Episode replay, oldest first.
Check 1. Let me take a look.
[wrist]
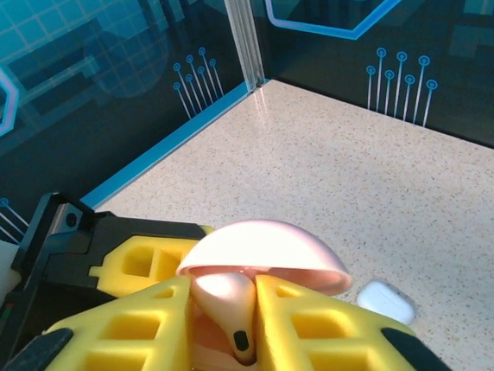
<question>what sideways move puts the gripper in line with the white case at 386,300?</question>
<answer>19.8 centimeters to the right</answer>
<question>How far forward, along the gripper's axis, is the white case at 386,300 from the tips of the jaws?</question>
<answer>approx. 22.2 centimeters</answer>
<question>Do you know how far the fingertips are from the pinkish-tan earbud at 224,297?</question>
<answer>approx. 1.2 centimeters</answer>
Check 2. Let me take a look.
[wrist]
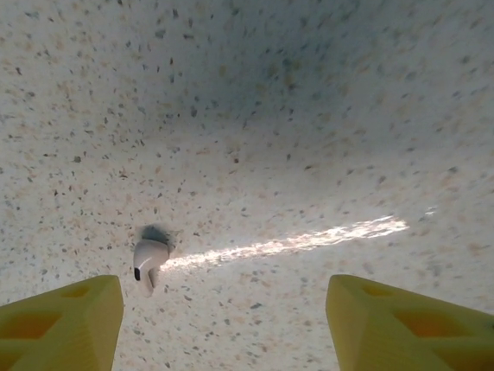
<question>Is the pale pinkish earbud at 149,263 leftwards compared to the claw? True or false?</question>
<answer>true</answer>
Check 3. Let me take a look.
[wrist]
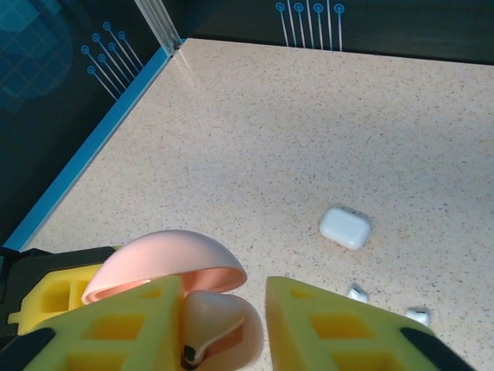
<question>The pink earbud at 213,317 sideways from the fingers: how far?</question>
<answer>0.3 centimeters to the left</answer>
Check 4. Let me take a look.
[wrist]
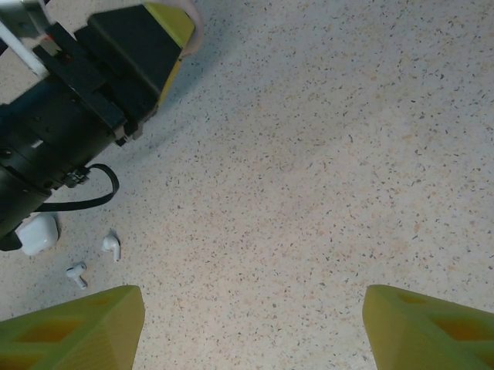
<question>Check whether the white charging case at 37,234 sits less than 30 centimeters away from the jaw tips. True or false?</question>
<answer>false</answer>
